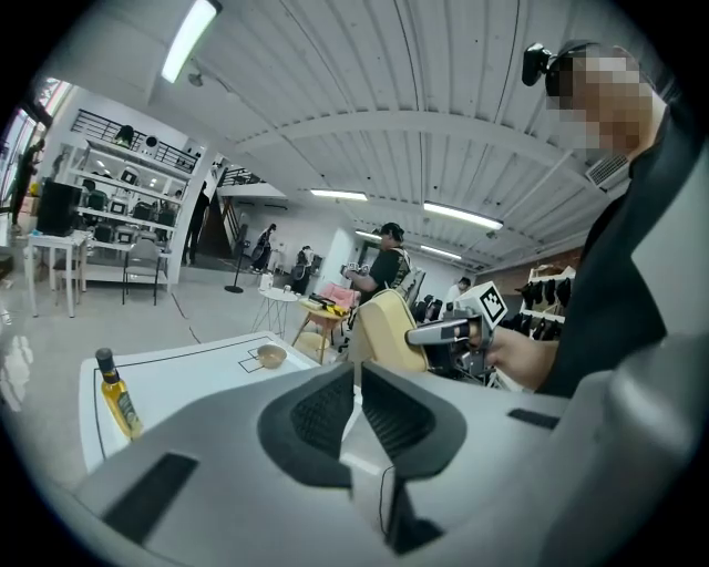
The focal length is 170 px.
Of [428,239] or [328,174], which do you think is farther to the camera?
[428,239]

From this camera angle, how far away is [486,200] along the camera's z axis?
81.03 inches

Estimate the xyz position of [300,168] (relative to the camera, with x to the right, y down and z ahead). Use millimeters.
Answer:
(-1133, -2333, 3025)

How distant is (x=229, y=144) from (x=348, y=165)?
7.917 ft

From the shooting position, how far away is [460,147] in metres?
1.393

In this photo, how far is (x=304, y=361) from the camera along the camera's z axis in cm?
68.0

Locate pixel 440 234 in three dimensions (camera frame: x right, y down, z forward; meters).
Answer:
(2.305, -1.257, 4.166)

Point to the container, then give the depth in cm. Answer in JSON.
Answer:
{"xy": [388, 327], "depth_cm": 26.8}

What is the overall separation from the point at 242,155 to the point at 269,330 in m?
3.492

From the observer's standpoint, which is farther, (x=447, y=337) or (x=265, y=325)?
(x=265, y=325)

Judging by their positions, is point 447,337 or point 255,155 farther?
point 255,155

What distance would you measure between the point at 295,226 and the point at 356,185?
7.618ft

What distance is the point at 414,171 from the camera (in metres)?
2.168

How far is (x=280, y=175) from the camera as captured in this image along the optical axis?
351.1 cm

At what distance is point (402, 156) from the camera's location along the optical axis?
1.948 meters

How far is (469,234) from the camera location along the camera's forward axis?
3.414 metres

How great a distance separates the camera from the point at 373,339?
0.286 meters

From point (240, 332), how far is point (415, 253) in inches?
185.49
